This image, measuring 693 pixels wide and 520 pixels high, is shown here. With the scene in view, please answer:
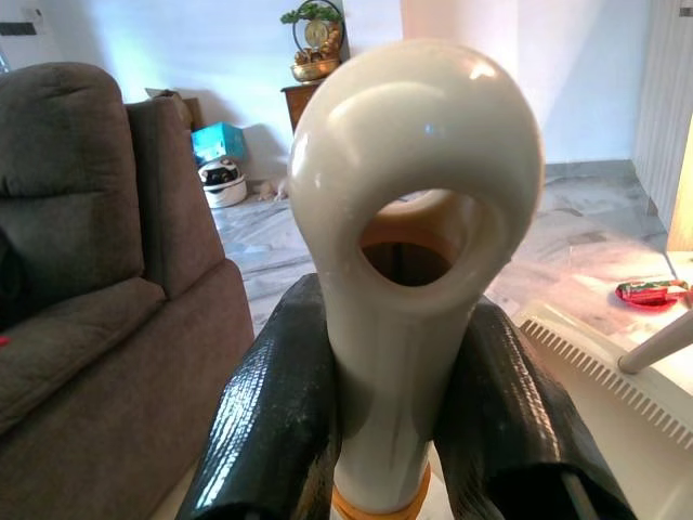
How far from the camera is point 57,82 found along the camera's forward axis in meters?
0.769

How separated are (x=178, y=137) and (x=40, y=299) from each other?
391mm

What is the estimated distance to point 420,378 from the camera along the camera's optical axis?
6.6 centimetres

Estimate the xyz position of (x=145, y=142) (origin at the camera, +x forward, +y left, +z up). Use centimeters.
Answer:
(84.0, 38.9, 21.9)

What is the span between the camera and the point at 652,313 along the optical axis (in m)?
1.276

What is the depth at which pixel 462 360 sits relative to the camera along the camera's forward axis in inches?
2.72

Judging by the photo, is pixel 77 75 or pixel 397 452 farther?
pixel 77 75

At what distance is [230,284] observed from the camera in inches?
39.81

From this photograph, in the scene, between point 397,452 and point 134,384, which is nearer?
point 397,452

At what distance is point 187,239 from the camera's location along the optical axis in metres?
0.904

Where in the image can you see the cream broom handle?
(418, 164)

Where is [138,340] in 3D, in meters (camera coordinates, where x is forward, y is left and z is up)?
(0.793, 0.381, -0.150)

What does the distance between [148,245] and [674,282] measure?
1.432m

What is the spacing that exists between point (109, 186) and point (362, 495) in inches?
32.90

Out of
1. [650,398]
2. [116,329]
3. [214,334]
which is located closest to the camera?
[650,398]

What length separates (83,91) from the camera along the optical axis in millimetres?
774

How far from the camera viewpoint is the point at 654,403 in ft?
1.302

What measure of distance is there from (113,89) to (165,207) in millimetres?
229
